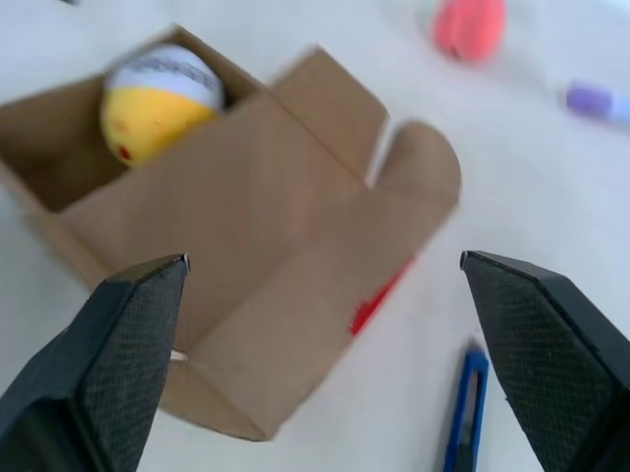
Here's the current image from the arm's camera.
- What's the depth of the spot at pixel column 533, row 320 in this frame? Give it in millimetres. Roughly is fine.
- 73 mm.
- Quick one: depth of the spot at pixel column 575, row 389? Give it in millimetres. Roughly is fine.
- 62 mm.
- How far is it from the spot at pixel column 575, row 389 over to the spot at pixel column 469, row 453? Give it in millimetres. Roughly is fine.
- 161 mm.
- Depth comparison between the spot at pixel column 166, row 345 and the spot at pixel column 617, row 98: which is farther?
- The spot at pixel column 617, row 98.
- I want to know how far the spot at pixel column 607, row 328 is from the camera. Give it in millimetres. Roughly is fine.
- 63 mm.
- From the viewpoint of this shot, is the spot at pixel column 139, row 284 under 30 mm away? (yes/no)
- No.
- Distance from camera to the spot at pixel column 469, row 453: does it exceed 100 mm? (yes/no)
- Yes.
